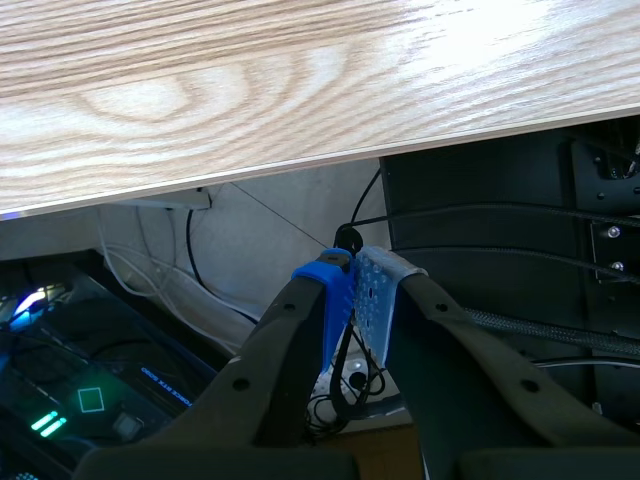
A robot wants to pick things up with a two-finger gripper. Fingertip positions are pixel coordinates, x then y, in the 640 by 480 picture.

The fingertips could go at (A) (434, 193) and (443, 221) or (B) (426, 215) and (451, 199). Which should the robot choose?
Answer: A

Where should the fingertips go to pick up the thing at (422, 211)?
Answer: [[429, 196], [436, 220]]

